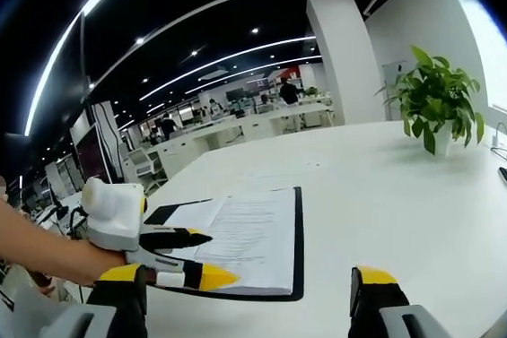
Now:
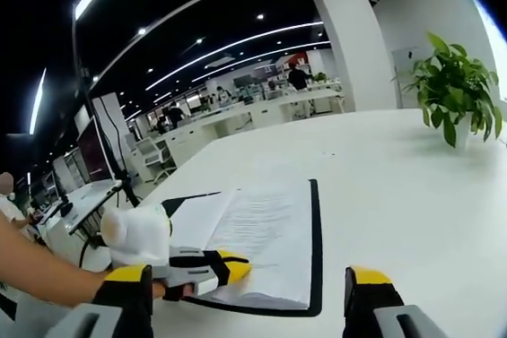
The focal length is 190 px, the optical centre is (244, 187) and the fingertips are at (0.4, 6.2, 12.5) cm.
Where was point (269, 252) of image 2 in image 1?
[256, 249]
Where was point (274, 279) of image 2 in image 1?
[260, 271]
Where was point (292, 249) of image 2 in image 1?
[276, 247]
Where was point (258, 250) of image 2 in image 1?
[246, 248]
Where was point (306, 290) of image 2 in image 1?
[289, 279]
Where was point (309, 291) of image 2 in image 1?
[291, 280]
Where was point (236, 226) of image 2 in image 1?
[226, 228]
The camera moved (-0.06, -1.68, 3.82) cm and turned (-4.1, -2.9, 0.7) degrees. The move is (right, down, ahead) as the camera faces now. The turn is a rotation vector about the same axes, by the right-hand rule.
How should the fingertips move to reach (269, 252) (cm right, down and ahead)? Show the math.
Same point in image 1: (256, 249)
Lens distortion: small
Corrected for the turn = (256, 249) rotated by (4.1, 2.9, -0.7) degrees = (266, 234)
Disparity in y = 234 - 252 = -18 px
Pixels from centre = 234 - 187 = 47 px
Depth = (focal length * move down - pixels from centre * move ahead) / disparity = (190 * (-1.68) - 47 * 3.82) / (-18) = (-319.2 - 179.54) / (-18) = -498.74 / (-18) = 27.7 cm
Right of the camera: about 3.8 cm
Down from the camera: about 9.9 cm
From the fingertips = (right, down, depth) - fingertips = (3.8, 9.9, 27.7) - (0.4, 6.2, 12.5) = (3.4, 3.7, 15.2) cm
Would closing now pinch that exact spot? no
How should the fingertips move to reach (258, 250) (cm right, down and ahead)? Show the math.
Same point in image 1: (246, 248)
Lens distortion: small
Corrected for the turn = (246, 248) rotated by (4.1, 2.9, -0.7) degrees = (256, 233)
Disparity in y = 233 - 250 = -17 px
Pixels from centre = 233 - 187 = 46 px
Depth = (focal length * move down - pixels from centre * move ahead) / disparity = (190 * (-1.68) - 46 * 3.82) / (-17) = (-319.2 - 175.72) / (-17) = -494.92 / (-17) = 29.1 cm
Right of the camera: about 2.3 cm
Down from the camera: about 10.1 cm
From the fingertips = (right, down, depth) - fingertips = (2.3, 10.1, 29.1) - (0.4, 6.2, 12.5) = (1.9, 3.9, 16.6) cm
Would closing now pinch that exact spot? no
